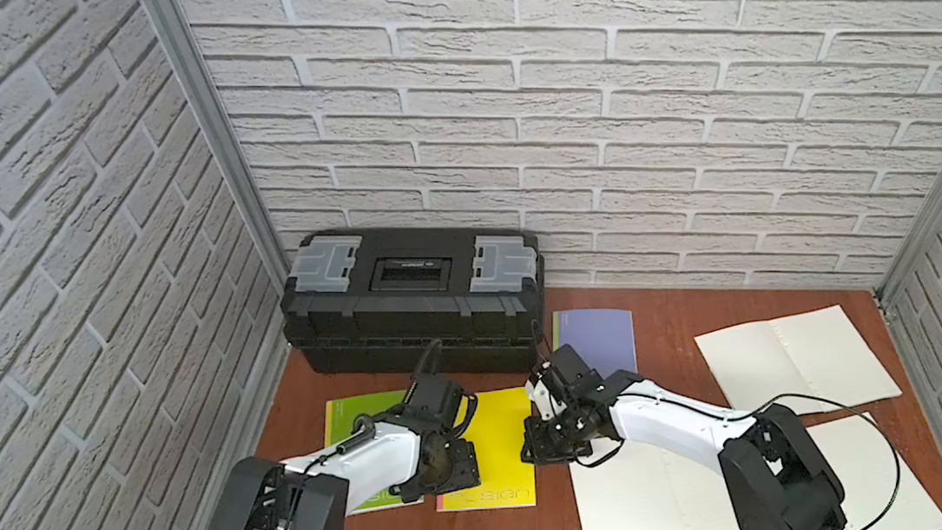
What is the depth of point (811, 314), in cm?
119.5
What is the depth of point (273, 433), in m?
1.029
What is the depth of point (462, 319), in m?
0.973
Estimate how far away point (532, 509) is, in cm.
95.1
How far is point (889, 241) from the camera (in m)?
1.180
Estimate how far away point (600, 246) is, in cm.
120.2
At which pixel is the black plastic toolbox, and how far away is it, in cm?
(365, 300), 97.1 cm
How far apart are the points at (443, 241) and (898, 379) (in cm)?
82.5
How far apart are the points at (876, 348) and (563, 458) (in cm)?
64.8
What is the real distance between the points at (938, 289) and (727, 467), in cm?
78.0
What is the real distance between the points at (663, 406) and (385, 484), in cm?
30.6
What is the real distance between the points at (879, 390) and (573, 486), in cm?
56.1
